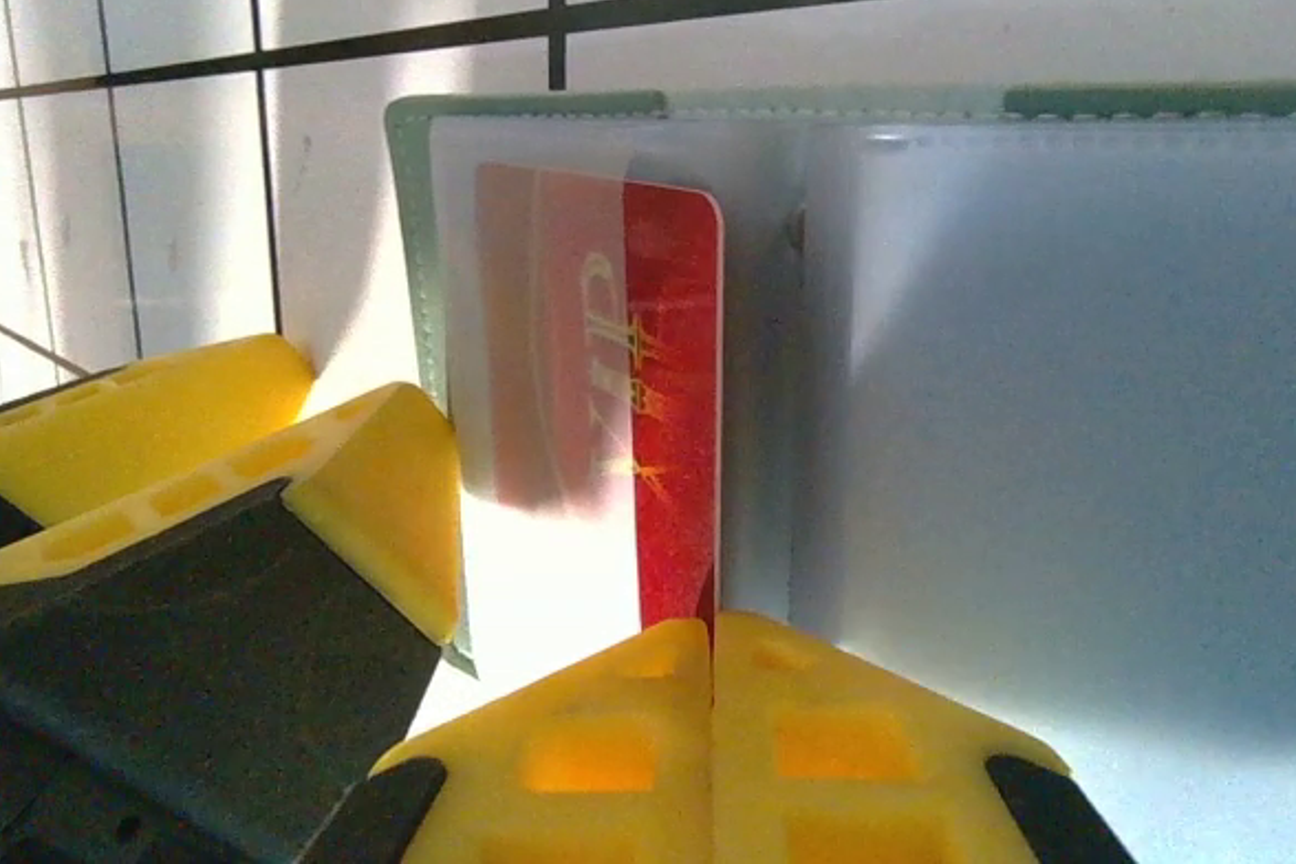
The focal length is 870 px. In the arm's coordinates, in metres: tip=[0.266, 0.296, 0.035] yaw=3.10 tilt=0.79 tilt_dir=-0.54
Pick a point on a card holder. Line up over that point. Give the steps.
Card holder: pixel (1085, 380)
Going straight down, the gripper lands at: (799, 614)
Offset right in the picture ≈ 0.033 m
Offset up in the picture ≈ 0.032 m
Picture right, in the arm's axes = (cos(yaw), sin(yaw)) = (cos(3.10), sin(3.10)) = (-0.999, 0.042)
Picture up, in the arm's axes = (-sin(yaw), cos(yaw)) = (-0.042, -0.999)
Move = offset right × picture right + offset up × picture up = 0.033 × (-0.999, 0.042) + 0.032 × (-0.042, -0.999) = (-0.034, -0.031) m
New position = tip + move = (0.266, 0.296) + (-0.034, -0.031) = (0.232, 0.265) m
Distance to move = √((-0.034)² + (-0.031)²) = 0.046 m
Lined up to begin with (within 0.02 m)? 0.046 ≥ 0.02, so no
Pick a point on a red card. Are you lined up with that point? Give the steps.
Red card: pixel (673, 422)
Going straight down, the gripper lands at: (799, 614)
Offset right in the picture ≈ -0.010 m
Offset up in the picture ≈ 0.025 m
Picture right, in the arm's axes = (cos(yaw), sin(yaw)) = (cos(3.10), sin(3.10)) = (-0.999, 0.042)
Picture up, in the arm's axes = (-sin(yaw), cos(yaw)) = (-0.042, -0.999)
Move = offset right × picture right + offset up × picture up = -0.010 × (-0.999, 0.042) + 0.025 × (-0.042, -0.999) = (0.009, -0.025) m
New position = tip + move = (0.266, 0.296) + (0.009, -0.025) = (0.275, 0.271) m
Distance to move = √(0.009² + (-0.025)²) = 0.027 m
Lined up (within 0.02 m)? 0.027 ≥ 0.02, so no
